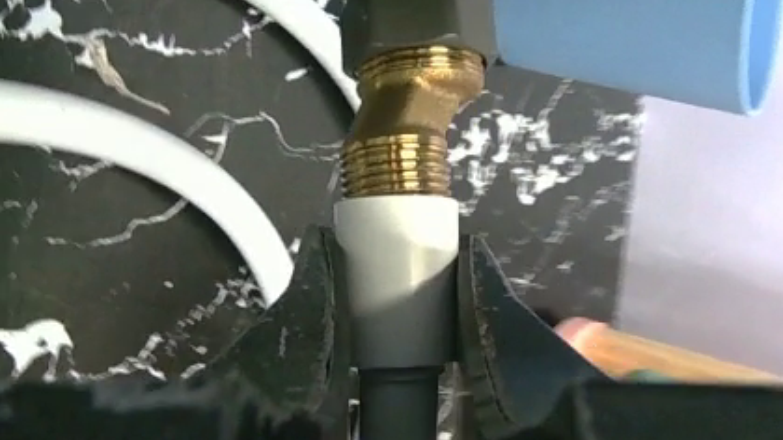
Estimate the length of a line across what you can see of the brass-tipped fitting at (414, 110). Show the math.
Actual size ≈ 2.6 cm
Edge pixels: (399, 193), (426, 46)
Apparent size = √((426 - 399)² + (193 - 46)²) = 149 px
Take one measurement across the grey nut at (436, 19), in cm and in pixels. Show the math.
Actual size ≈ 2.8 cm
Edge pixels: (342, 27), (492, 15)
Apparent size = √((492 - 342)² + (27 - 15)²) = 150 px
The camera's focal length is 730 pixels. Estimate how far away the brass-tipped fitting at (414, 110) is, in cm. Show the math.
Depth = focal length · actual size / apparent size = 730 · 2.6 / 149 = 12.7 cm
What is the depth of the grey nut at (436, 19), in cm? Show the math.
Depth = focal length · actual size / apparent size = 730 · 2.8 / 150 = 13.6 cm
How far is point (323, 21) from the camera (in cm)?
26.3
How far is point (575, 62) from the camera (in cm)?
35.7
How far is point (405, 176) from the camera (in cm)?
12.3
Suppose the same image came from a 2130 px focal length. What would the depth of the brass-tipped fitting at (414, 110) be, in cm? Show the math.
Depth = focal length · actual size / apparent size = 2130 · 2.6 / 149 = 37.2 cm
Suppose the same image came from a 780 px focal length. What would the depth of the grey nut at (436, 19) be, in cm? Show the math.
Depth = focal length · actual size / apparent size = 780 · 2.8 / 150 = 14.6 cm
